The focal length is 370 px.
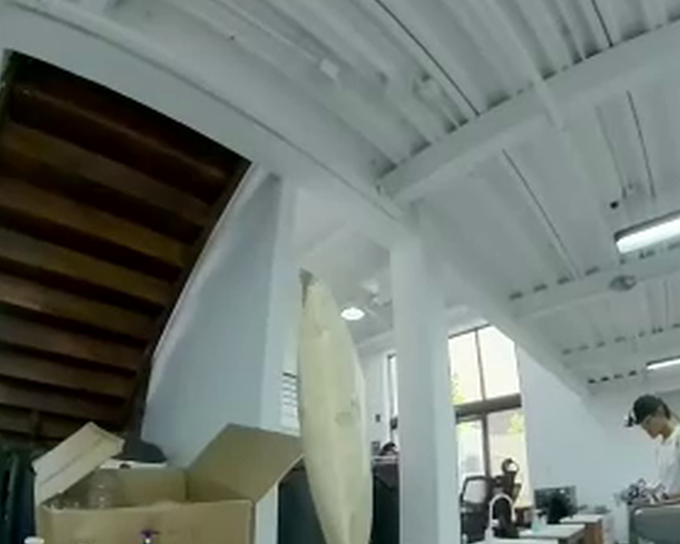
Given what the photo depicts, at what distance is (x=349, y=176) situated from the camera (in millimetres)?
1998

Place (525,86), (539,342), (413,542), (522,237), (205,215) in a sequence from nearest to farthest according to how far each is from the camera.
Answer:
1. (413,542)
2. (525,86)
3. (205,215)
4. (522,237)
5. (539,342)

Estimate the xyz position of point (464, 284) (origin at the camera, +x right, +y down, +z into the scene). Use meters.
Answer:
(0.935, 0.065, 2.759)

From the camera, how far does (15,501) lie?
131.6cm

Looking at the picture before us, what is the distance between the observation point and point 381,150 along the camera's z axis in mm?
2155

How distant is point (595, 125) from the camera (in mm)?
1828

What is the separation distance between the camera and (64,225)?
5.703ft

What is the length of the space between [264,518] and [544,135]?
2349 mm

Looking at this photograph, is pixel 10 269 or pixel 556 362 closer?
pixel 10 269

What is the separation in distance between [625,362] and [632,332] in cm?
44.1

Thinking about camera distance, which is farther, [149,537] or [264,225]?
[264,225]

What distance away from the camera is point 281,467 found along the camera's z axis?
0.967 metres

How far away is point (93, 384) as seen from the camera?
2.206 m

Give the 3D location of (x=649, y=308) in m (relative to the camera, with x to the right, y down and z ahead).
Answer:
(3.393, 0.166, 3.412)

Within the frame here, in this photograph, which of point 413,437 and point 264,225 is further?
point 264,225

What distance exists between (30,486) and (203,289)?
1.584m

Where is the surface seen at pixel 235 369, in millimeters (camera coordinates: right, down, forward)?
(-474, 419, 1574)

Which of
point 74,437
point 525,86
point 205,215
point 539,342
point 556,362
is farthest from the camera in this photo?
point 556,362

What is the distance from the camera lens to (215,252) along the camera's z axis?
2.357 meters

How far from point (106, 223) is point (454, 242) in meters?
2.267

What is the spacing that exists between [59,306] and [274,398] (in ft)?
5.067

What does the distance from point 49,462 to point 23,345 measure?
4.793 feet

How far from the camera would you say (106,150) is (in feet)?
5.776
